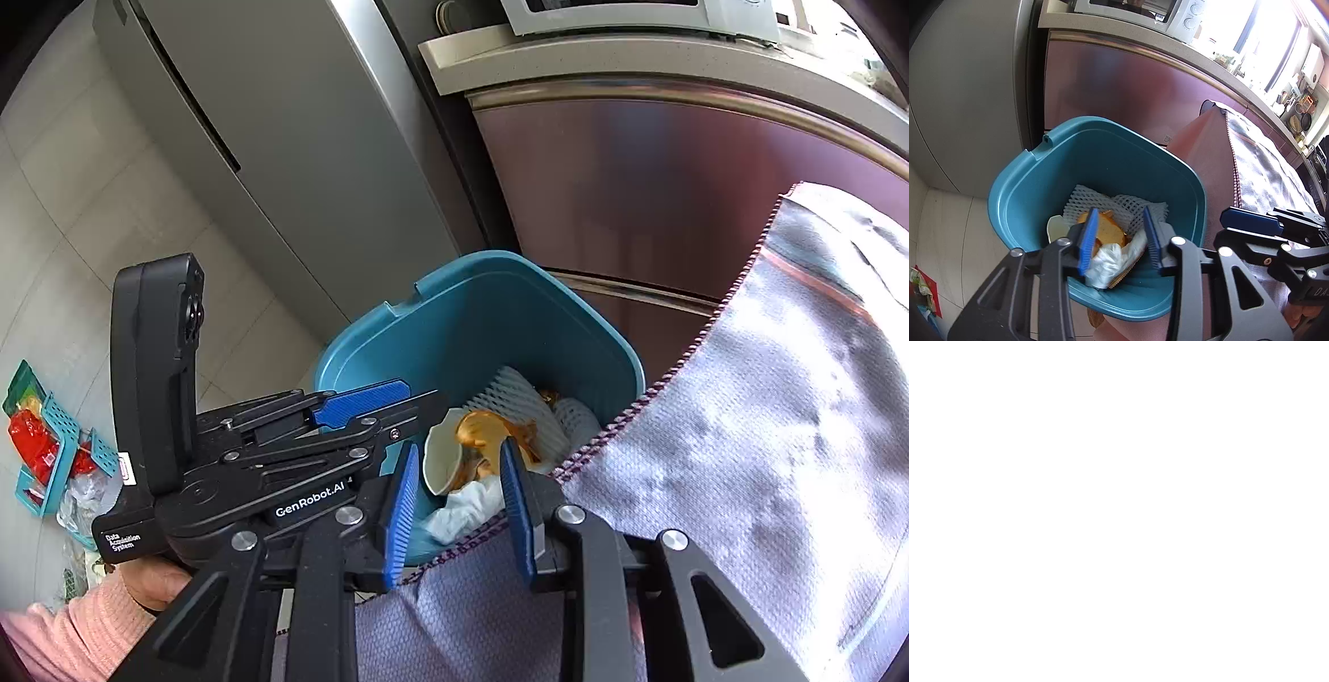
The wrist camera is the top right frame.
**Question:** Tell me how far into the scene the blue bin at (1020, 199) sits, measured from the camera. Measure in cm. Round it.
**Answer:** 14

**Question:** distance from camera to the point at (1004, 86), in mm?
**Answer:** 256

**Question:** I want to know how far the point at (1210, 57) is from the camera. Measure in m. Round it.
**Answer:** 0.74

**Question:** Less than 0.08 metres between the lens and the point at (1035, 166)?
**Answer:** no

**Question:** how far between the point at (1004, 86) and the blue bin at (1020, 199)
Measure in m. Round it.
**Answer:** 0.29

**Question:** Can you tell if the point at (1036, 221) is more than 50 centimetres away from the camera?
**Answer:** no

